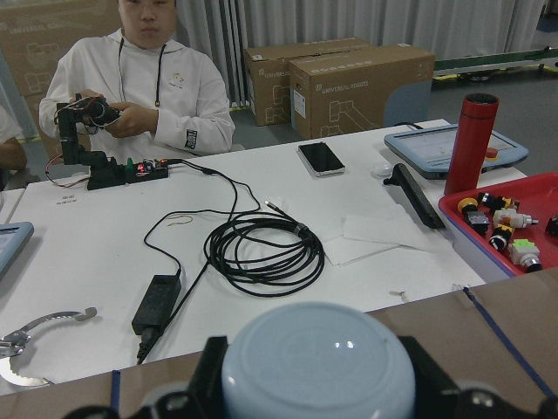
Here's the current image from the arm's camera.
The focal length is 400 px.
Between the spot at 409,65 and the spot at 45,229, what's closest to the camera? spot at 45,229
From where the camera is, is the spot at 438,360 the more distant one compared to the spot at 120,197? No
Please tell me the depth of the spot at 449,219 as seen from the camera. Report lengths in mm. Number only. 774
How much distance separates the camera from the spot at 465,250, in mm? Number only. 735
